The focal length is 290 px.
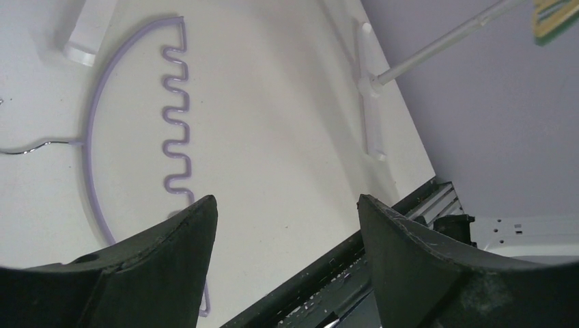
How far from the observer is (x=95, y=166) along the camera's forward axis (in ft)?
1.068

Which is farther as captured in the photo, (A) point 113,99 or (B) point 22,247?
(A) point 113,99

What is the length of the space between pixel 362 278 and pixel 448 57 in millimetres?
593

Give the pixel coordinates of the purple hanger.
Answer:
(86,146)

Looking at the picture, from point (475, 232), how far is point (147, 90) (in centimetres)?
54.8

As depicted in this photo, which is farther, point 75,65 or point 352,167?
point 352,167

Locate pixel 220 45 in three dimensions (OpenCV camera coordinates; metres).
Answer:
(-0.115, -0.195, 0.475)

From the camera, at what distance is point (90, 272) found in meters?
0.056

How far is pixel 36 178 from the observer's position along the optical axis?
29.2cm

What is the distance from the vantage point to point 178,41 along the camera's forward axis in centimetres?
43.1

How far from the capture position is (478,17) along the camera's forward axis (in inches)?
18.95

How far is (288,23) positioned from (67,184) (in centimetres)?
47.8

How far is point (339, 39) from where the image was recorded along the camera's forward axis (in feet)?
2.251

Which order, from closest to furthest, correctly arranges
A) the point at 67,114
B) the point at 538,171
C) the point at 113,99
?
1. the point at 67,114
2. the point at 113,99
3. the point at 538,171

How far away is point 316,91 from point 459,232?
36.2cm

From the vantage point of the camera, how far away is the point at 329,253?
0.499 m

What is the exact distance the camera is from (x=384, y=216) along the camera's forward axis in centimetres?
11.0

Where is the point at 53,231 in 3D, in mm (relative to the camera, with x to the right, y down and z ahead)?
(-235, 66, 288)
